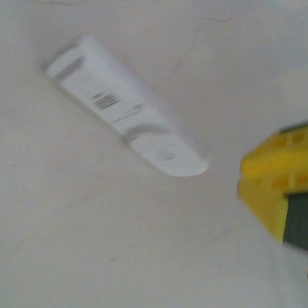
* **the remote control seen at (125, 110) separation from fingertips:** 0.175 metres
